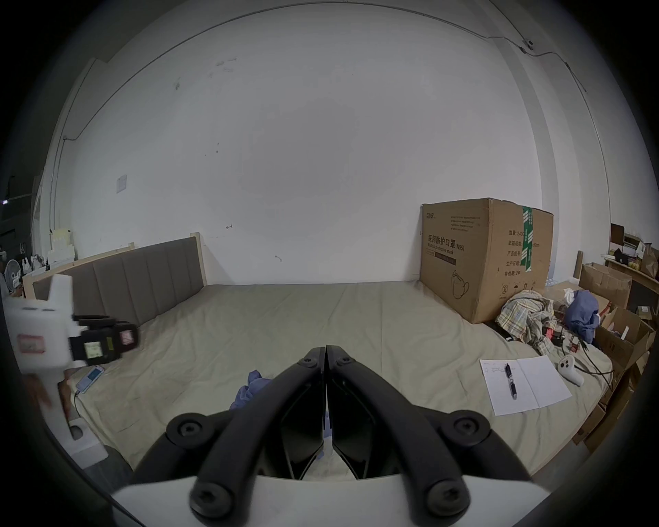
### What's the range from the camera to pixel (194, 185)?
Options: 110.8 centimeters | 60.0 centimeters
110.8 centimeters

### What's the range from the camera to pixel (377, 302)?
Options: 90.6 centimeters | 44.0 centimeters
90.6 centimeters

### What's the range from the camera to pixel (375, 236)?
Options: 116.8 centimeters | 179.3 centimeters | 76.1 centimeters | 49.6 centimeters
116.8 centimeters

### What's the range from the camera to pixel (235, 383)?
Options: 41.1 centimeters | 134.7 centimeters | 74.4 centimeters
41.1 centimeters

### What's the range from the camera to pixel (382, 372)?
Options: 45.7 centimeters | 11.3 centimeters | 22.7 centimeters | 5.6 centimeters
45.7 centimeters

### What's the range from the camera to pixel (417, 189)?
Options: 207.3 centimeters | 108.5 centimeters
108.5 centimeters

